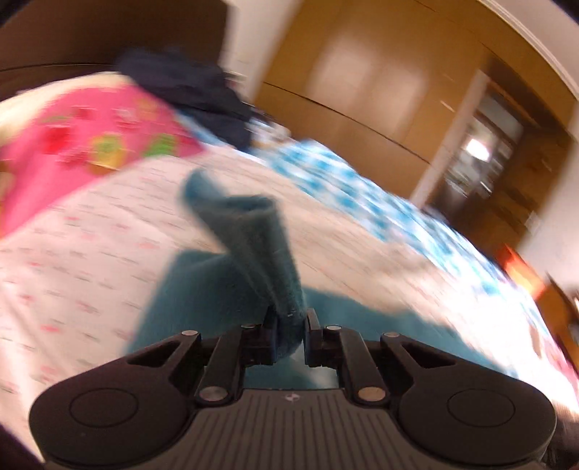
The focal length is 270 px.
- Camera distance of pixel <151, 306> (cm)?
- 21.8 centimetres.
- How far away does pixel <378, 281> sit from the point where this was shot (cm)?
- 42.5 centimetres.
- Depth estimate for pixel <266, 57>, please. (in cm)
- 181.0 centimetres.
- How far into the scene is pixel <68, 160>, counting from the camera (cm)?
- 24.5 centimetres.
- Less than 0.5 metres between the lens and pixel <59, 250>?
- Yes.
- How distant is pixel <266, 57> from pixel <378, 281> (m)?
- 2.193 metres.
